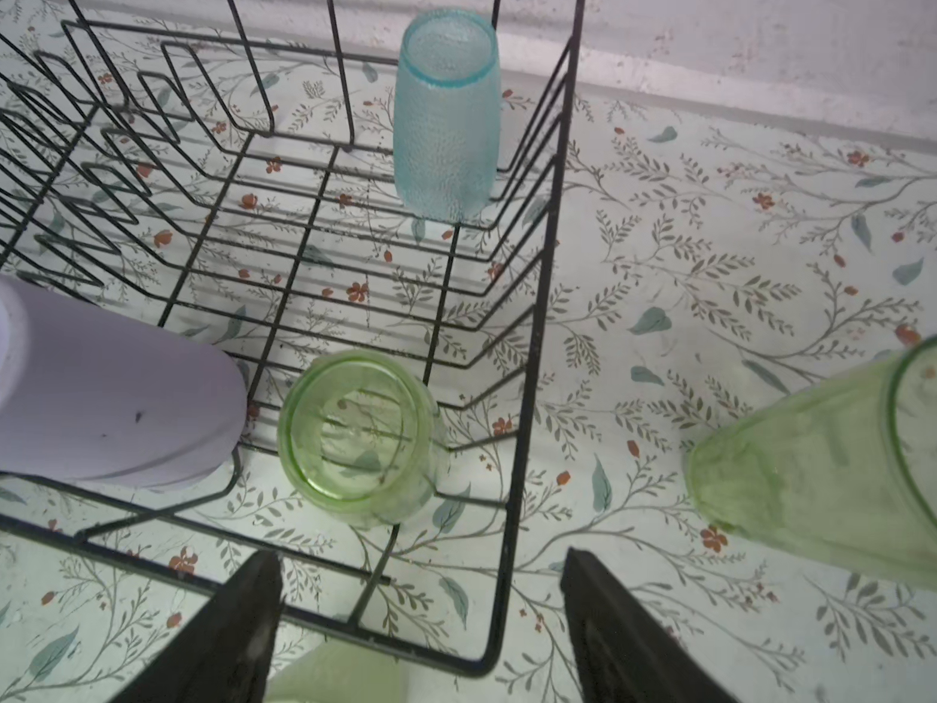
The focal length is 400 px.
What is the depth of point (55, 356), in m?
0.143
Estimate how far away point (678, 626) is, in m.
0.230
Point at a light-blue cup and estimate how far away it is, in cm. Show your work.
Location: (446, 138)
Edges: (394, 115), (499, 117)
Apparent span = sqrt((499 - 394)**2 + (117 - 115)**2) = 105 px
Actual span ~ 6.2 cm
Distance from the camera = focal length * actual span / apparent span = 400 * 6.2 / 105 = 23.6 cm
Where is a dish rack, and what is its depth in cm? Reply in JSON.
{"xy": [142, 181], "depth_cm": 35.0}
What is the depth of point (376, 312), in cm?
30.1
